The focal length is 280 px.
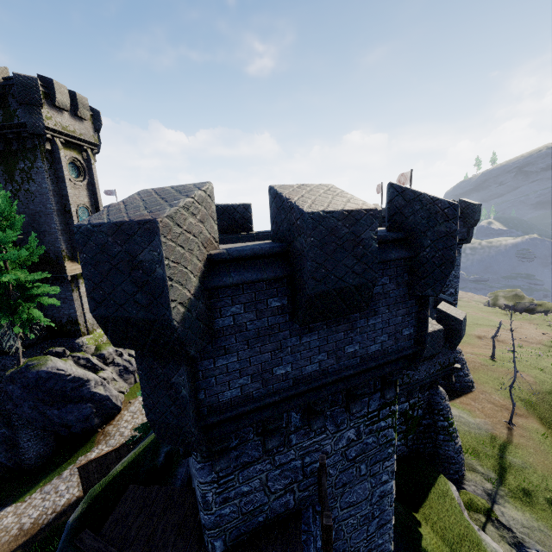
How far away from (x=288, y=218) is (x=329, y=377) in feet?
9.85

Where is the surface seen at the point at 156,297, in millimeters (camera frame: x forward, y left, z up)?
(3230, 1398, -257)

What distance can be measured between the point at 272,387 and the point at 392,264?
3232mm

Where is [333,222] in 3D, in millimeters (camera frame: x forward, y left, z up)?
(4031, -838, 787)

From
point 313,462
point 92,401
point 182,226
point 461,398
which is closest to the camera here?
point 182,226

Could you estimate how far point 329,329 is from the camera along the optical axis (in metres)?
4.98

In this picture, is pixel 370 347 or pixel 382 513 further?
pixel 382 513

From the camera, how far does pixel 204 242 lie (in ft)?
12.6

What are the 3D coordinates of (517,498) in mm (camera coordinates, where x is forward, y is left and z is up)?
(15000, -13102, -12070)

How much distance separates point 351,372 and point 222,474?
304 centimetres

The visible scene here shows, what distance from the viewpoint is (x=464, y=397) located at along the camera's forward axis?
2269 centimetres

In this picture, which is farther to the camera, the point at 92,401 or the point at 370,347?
the point at 92,401

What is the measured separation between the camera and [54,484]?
18375mm

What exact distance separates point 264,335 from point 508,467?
21.3 m

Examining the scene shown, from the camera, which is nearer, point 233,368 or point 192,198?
point 192,198

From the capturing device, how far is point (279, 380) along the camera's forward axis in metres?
4.71

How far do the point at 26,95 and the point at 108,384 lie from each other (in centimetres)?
2236

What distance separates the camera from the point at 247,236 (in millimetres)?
9227

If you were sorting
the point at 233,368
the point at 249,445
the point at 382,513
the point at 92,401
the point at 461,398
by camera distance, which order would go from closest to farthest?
1. the point at 233,368
2. the point at 249,445
3. the point at 382,513
4. the point at 92,401
5. the point at 461,398

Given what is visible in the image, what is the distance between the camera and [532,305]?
55.2m

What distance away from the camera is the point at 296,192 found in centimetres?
454

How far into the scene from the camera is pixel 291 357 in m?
4.73

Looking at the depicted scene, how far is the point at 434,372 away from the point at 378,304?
12757mm
